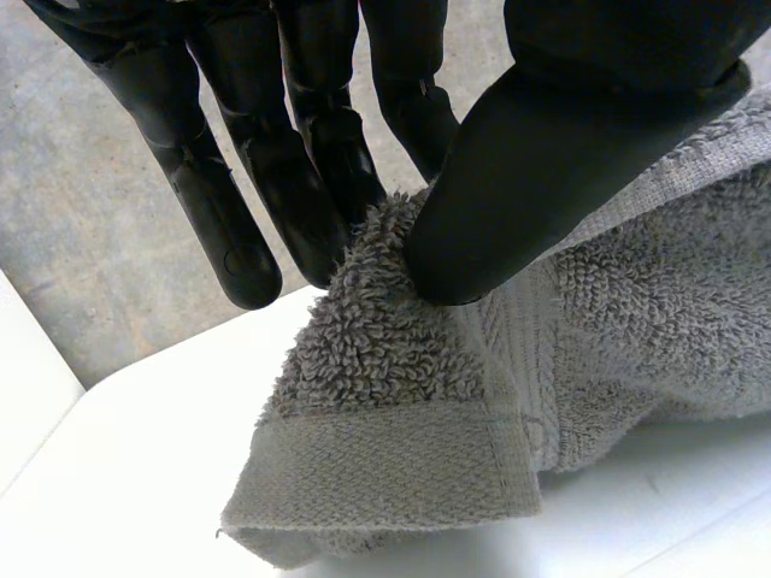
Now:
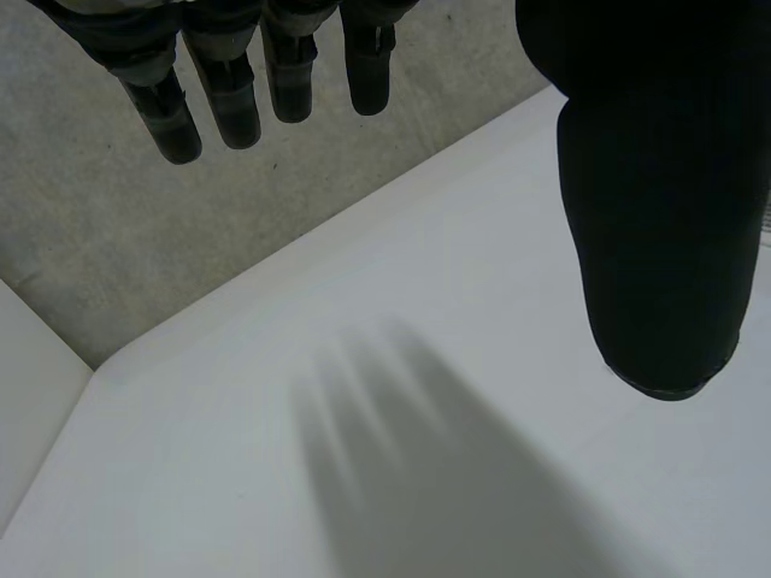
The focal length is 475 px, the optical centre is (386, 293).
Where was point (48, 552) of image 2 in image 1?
out of view
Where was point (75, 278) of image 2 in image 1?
[85, 293]
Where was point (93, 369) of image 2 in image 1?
[86, 388]
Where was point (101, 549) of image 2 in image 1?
out of view
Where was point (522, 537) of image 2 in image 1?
out of view
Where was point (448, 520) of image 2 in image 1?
out of view
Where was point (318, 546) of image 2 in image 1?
out of view
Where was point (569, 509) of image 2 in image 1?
out of view
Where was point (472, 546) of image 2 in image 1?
out of view
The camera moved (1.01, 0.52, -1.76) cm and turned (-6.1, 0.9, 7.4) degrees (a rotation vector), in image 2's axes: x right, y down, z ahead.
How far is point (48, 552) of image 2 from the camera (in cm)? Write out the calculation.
Match in image 1: out of view, so can't triangulate
Depth ≈ 31.2 cm
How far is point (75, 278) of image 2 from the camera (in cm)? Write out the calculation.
Match in image 1: (85, 293)
Lens distortion: small
Without the rotation = (85, 293) rotated by (6.1, -0.9, -7.4) degrees = (73, 282)
Disparity in y = 282 - 278 = 4 px, too small to triangulate
Depth ≈ 60.2 cm
